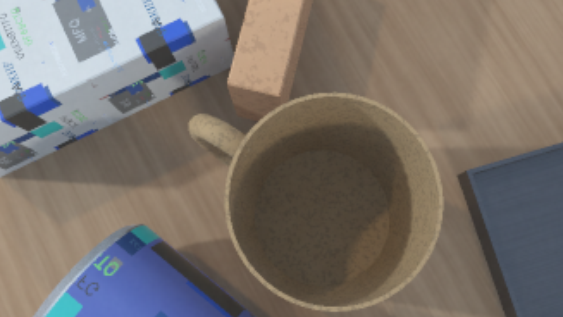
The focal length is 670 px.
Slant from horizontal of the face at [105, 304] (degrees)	13
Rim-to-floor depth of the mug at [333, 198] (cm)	8.8
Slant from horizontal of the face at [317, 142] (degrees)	84
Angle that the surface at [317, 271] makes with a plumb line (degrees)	90
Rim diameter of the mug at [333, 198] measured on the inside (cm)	7.5
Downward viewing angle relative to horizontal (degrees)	81
